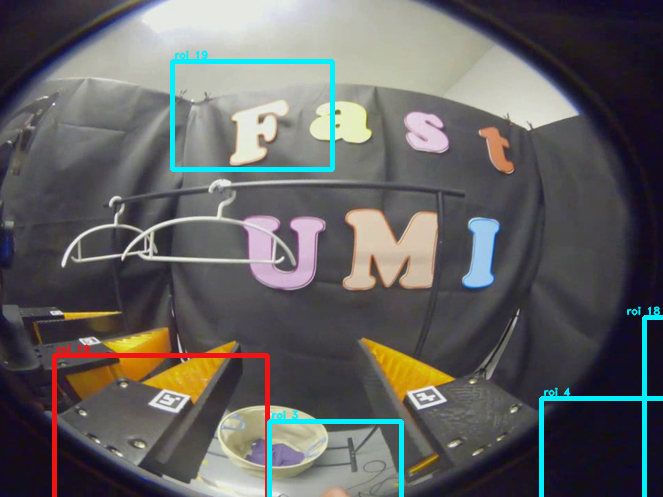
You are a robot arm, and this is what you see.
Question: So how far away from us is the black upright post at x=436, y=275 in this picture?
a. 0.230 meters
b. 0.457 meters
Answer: b

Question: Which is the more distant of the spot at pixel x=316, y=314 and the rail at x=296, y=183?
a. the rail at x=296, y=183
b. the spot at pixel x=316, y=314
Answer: b

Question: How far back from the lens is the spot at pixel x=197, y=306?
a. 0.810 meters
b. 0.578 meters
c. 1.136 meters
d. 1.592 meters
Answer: a

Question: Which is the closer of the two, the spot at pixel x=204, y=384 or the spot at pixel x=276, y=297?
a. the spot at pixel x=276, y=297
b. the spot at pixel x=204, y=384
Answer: b

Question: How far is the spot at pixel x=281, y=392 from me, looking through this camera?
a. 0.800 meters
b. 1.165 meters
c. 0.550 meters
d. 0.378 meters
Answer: a

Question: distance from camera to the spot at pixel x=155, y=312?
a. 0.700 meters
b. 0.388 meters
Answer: a

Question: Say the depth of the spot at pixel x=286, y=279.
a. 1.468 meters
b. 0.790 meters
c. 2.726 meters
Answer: b

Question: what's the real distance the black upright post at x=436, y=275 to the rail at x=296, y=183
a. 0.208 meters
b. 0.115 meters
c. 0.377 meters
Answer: c

